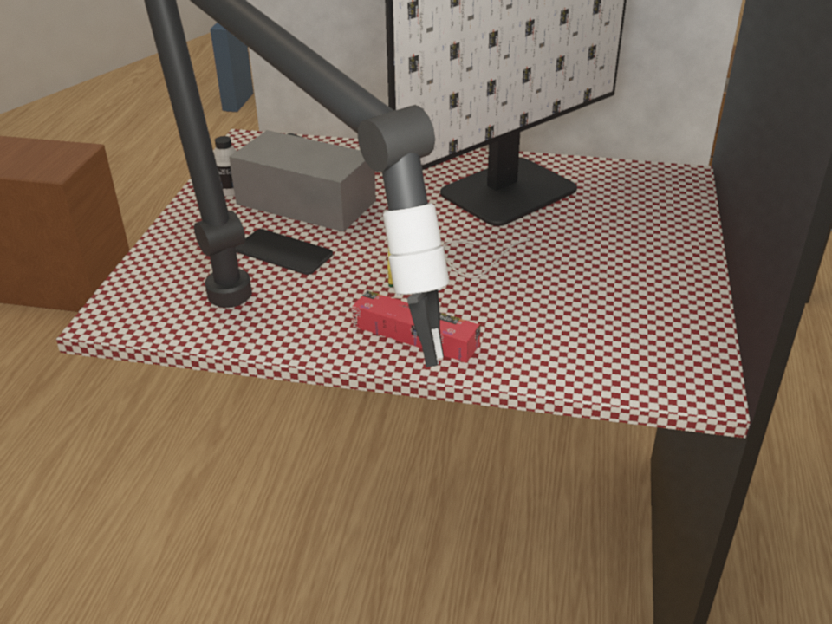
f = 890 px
1. How far off is the spot at 302,124 from whoever took this picture?
1) 23.5 ft
2) 12.6 ft
3) 3.6 ft
4) 6.8 ft
4
2. How far off is the box seen at 401,328 from whoever took this picture?
1) 1.1 ft
2) 4.2 ft
3) 8.3 ft
4) 2.2 ft
2
3. How far off is the spot at 562,521 from whoever took this picture?
1) 12.6 ft
2) 23.1 ft
3) 6.9 ft
4) 42.3 ft
3
4. How far off is the phone seen at 284,251 from whoever took this picture?
1) 7.6 ft
2) 4.9 ft
3) 3.2 ft
2
